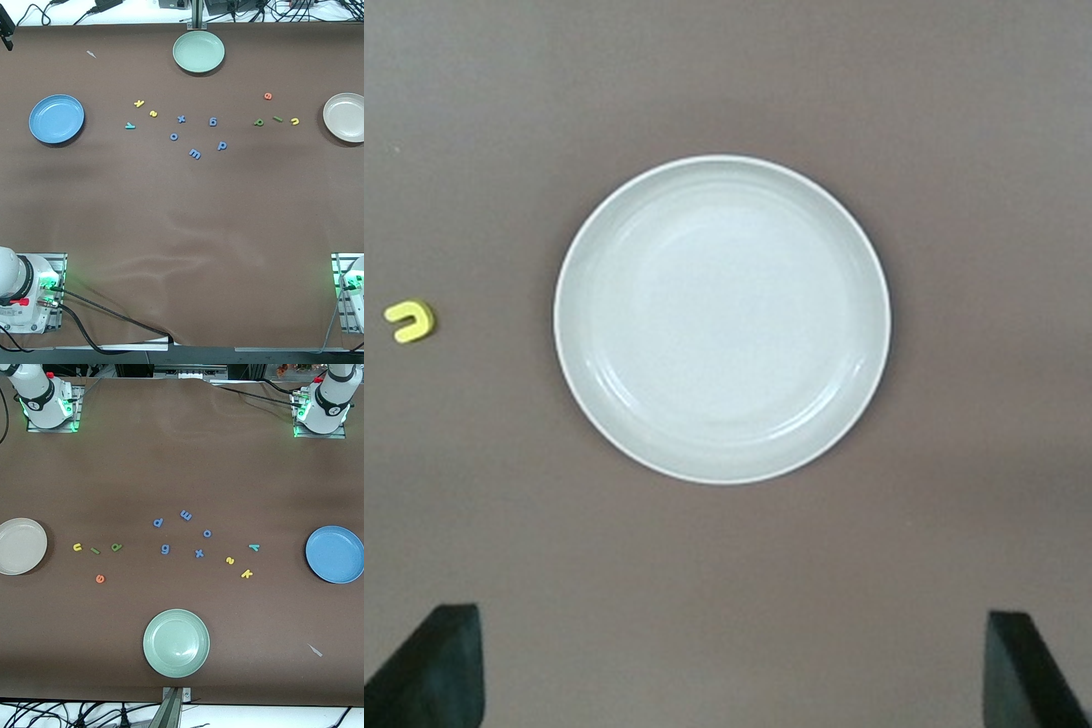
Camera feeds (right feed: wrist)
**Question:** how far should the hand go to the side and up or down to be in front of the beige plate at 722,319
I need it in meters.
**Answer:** I'd say 0.032 m to the left and 0.018 m up.

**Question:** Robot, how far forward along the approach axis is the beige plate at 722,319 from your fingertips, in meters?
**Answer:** 0.365 m.

